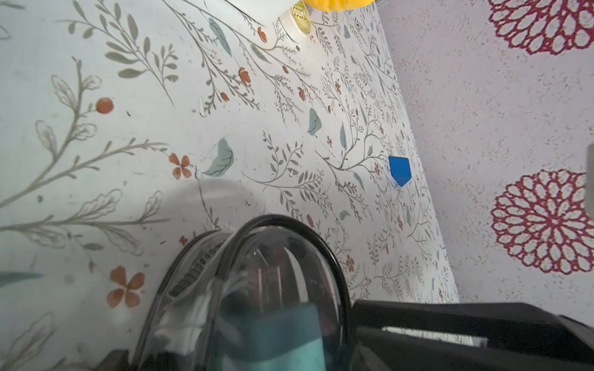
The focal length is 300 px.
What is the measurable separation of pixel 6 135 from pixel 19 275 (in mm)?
38

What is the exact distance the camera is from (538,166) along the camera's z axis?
2.009 feet

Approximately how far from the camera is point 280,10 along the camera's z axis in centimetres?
21.6

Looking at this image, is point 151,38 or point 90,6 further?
point 151,38

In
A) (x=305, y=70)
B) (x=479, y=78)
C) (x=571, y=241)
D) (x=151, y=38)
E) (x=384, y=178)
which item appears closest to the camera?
(x=151, y=38)

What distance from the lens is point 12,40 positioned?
0.274 feet

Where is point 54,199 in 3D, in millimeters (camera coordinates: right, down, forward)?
(-75, 4, 83)

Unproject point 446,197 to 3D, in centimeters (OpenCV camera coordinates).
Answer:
(29.9, 2.4, 68.3)

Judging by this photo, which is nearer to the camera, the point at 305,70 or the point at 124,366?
the point at 124,366

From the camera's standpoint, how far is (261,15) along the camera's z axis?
0.699 feet

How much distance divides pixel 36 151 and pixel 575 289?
763 millimetres

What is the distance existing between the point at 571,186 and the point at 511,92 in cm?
17.9

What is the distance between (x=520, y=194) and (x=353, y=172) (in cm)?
47.7

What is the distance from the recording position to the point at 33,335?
71 mm

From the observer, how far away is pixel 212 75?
0.530 feet

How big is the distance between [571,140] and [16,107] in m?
0.740

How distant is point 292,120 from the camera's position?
22.5 centimetres

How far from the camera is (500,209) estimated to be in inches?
25.15

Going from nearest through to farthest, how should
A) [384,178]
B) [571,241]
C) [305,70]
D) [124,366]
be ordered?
1. [124,366]
2. [305,70]
3. [384,178]
4. [571,241]

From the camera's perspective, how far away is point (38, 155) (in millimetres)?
82

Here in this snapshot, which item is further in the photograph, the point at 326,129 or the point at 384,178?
the point at 384,178

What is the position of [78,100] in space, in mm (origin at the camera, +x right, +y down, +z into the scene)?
(-77, -28, 96)

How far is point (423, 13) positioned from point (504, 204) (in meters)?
0.396
